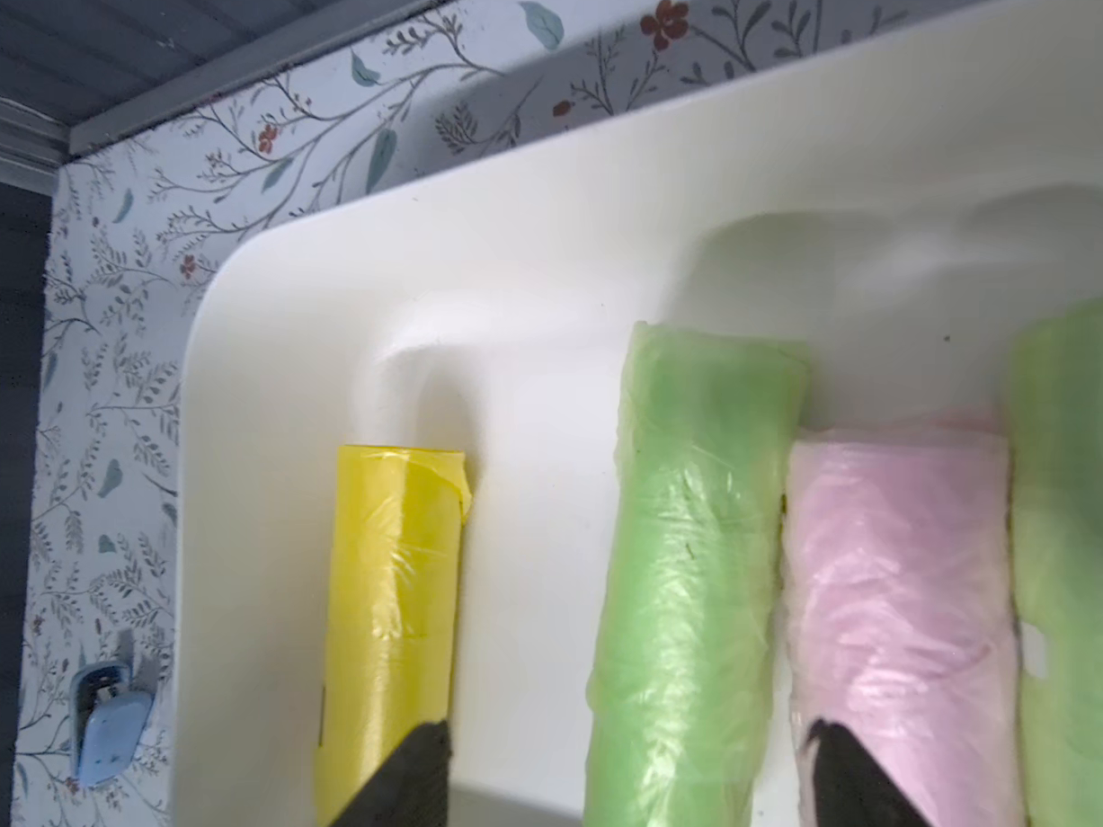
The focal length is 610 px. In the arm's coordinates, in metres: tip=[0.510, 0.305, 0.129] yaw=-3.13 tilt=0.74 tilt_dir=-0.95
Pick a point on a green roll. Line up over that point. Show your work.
Green roll: at (687, 596)
Spot straight below the gripper: (749, 670)
Gap right in the image ≈ -0.015 m
Gap up in the image ≈ 0.016 m
Image right, in the arm's axes = (cos(yaw), sin(yaw)) = (cos(-3.13), sin(-3.13)) = (-1.000, -0.012)
Image up, in the arm's axes = (-sin(yaw), cos(yaw)) = (0.012, -1.000)
Move = gap right × image right + gap up × image up = -0.015 × (-1.000, -0.012) + 0.016 × (0.012, -1.000) = (0.015, -0.016) m
New position = tip + move = (0.510, 0.305) + (0.015, -0.016) = (0.525, 0.289) m
Distance to move = √(0.015² + (-0.016)²) = 0.022 m
Lined up before the move (within 0.02 m)? 0.022 ≥ 0.02, so no
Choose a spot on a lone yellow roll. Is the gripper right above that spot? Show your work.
Lone yellow roll: at (392, 585)
Spot straight below the gripper: (749, 670)
Gap right in the image ≈ -0.130 m
Gap up in the image ≈ 0.010 m
Image right, in the arm's axes = (cos(yaw), sin(yaw)) = (cos(-3.13), sin(-3.13)) = (-1.000, -0.012)
Image up, in the arm's axes = (-sin(yaw), cos(yaw)) = (0.012, -1.000)
Move = gap right × image right + gap up × image up = -0.130 × (-1.000, -0.012) + 0.010 × (0.012, -1.000) = (0.130, -0.008) m
New position = tip + move = (0.510, 0.305) + (0.130, -0.008) = (0.640, 0.297) m
Distance to move = √(0.130² + (-0.008)²) = 0.130 m
Lined up (within 0.02 m)? 0.130 ≥ 0.02, so no
